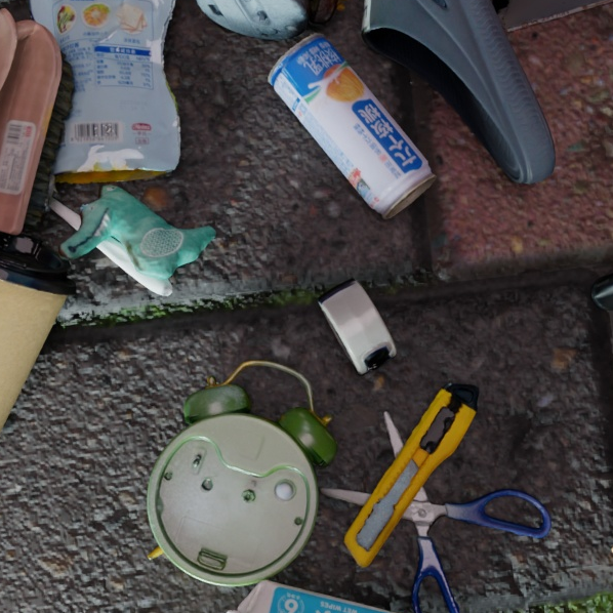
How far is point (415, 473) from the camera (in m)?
0.67
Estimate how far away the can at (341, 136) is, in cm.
68.4
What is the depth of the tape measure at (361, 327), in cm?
66.6
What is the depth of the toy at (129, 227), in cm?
68.1
